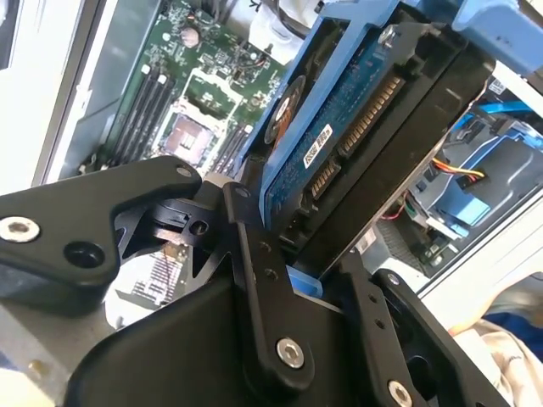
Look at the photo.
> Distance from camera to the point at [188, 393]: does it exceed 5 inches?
No.
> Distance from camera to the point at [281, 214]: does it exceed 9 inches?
No.
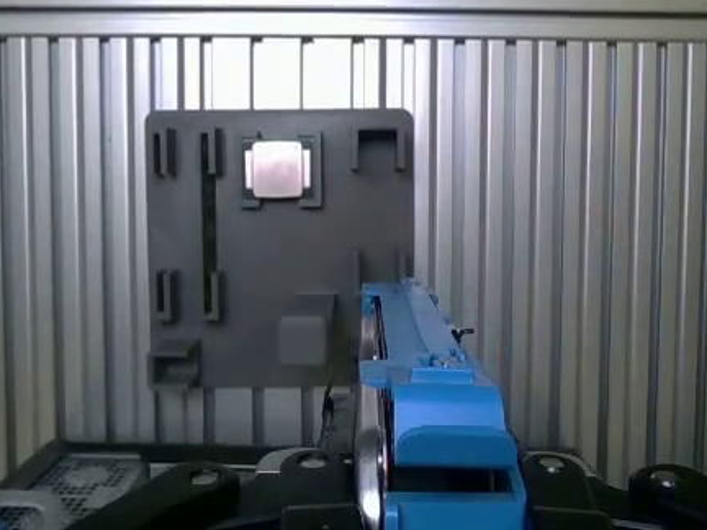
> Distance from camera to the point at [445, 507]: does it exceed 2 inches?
Yes.
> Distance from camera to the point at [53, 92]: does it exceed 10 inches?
Yes.
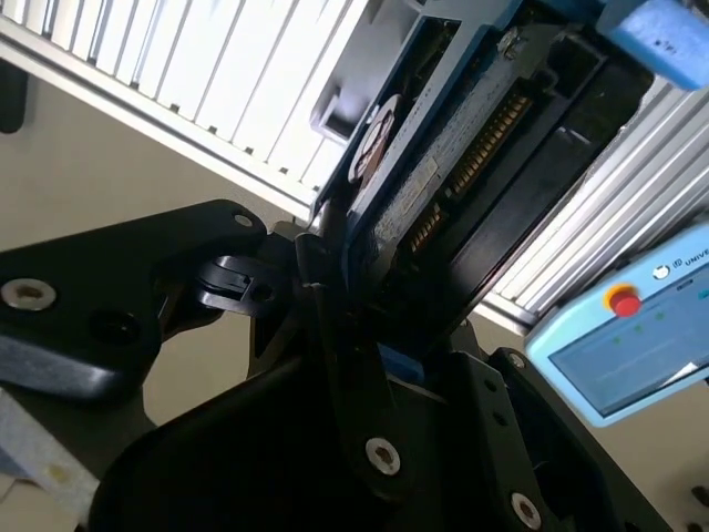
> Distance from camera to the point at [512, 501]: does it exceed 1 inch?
Yes.
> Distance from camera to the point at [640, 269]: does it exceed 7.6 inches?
Yes.
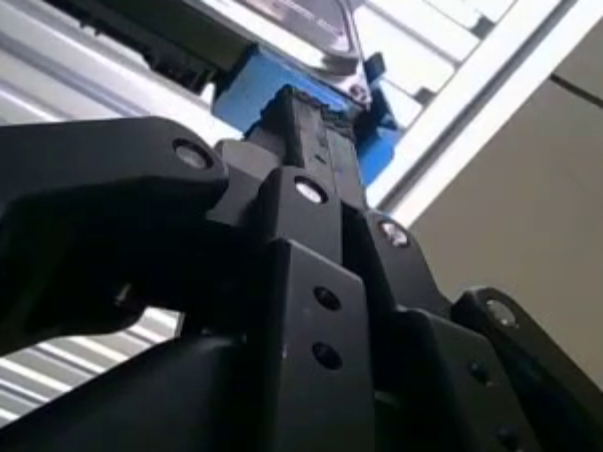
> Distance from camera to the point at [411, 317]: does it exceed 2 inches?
Yes.
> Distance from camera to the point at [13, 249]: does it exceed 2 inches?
Yes.
